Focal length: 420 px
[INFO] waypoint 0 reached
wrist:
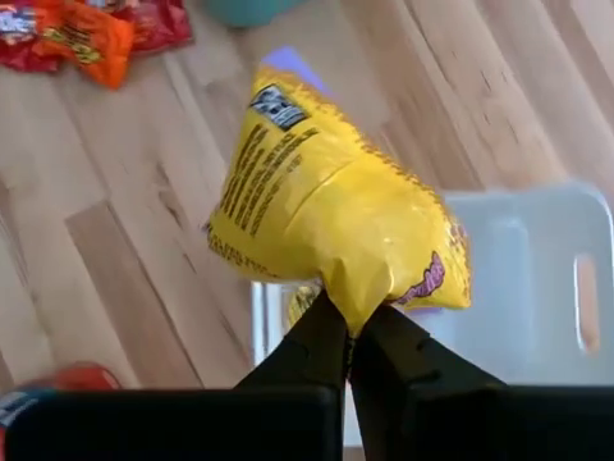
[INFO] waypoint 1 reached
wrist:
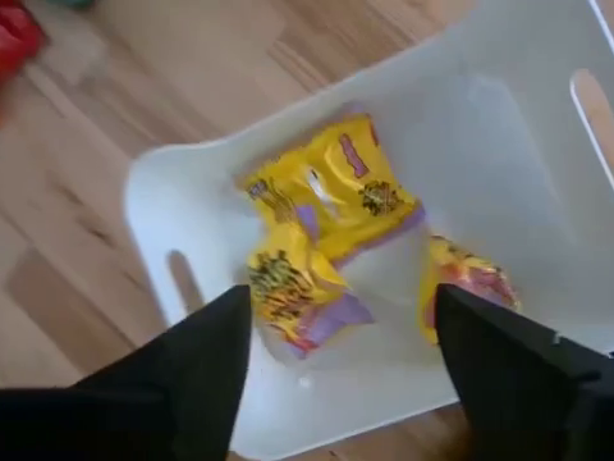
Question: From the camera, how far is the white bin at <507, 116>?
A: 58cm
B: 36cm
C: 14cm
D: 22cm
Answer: D: 22cm

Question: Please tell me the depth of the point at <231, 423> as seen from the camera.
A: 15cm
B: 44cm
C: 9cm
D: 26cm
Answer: C: 9cm

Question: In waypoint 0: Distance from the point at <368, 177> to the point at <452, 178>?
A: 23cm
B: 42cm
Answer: A: 23cm

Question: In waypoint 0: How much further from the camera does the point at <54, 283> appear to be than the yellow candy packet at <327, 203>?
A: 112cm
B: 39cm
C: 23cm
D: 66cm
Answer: C: 23cm

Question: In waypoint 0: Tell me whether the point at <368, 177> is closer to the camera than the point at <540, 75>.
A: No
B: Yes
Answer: B: Yes

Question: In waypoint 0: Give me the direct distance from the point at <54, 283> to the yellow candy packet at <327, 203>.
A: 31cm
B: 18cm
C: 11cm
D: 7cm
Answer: A: 31cm

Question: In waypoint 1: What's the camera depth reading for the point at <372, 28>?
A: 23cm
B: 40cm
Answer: A: 23cm

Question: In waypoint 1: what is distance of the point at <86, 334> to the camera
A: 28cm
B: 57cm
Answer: A: 28cm

